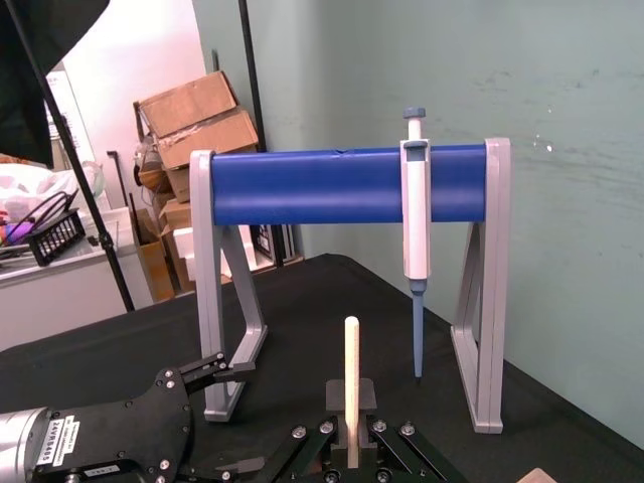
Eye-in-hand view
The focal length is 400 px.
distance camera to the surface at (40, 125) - 96.8 cm.
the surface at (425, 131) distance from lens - 88.6 cm.
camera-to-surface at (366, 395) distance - 15.3 cm.
